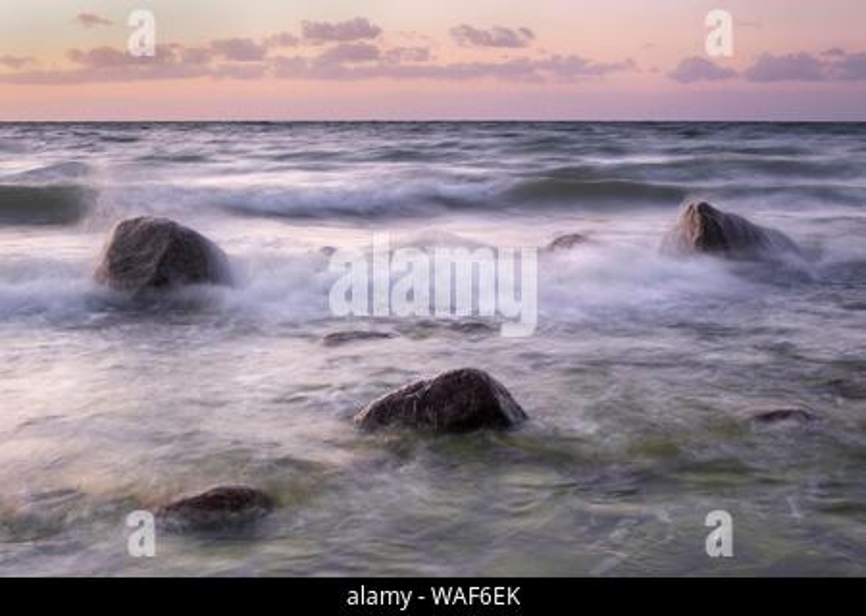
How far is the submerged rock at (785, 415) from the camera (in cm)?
461.3
